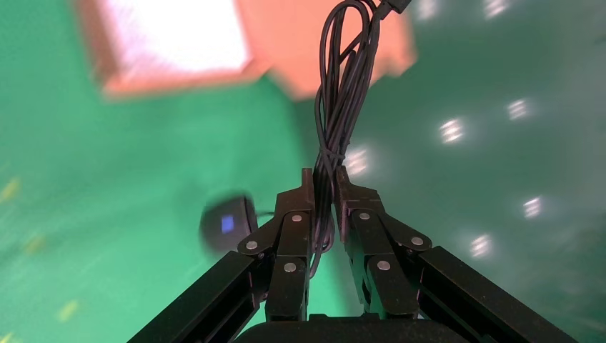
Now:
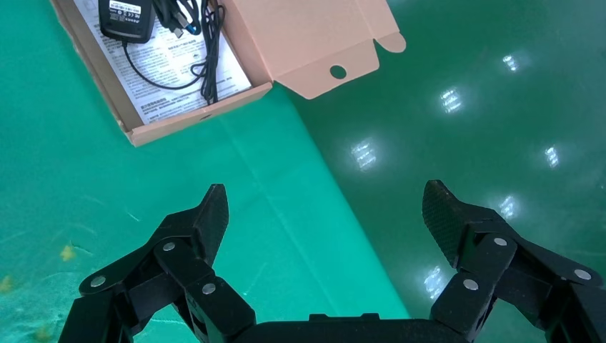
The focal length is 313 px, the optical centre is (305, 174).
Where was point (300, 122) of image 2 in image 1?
[292, 115]
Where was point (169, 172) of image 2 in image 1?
[141, 133]
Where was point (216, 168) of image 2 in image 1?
[193, 141]
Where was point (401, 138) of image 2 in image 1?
[390, 155]
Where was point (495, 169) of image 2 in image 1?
[474, 209]
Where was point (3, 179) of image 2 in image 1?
out of view
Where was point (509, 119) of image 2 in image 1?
[500, 163]
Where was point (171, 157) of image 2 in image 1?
[146, 118]
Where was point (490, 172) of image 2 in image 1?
[469, 210]
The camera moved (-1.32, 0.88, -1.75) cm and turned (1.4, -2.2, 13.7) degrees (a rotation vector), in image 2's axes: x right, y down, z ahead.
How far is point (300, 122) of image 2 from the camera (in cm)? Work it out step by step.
Match in image 1: (292, 115)
Lens distortion: small
Without the rotation = (292, 115) rotated by (-1.4, 2.2, -13.7) degrees = (291, 126)
Shift in x = 291 - 300 = -9 px, too small to triangulate
Depth: about 46.9 cm
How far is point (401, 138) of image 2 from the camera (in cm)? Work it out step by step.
Match in image 1: (390, 155)
Lens distortion: small
Without the rotation = (390, 155) rotated by (-1.4, 2.2, -13.7) degrees = (397, 141)
Shift in x = 397 - 401 = -4 px, too small to triangulate
Depth: about 54.7 cm
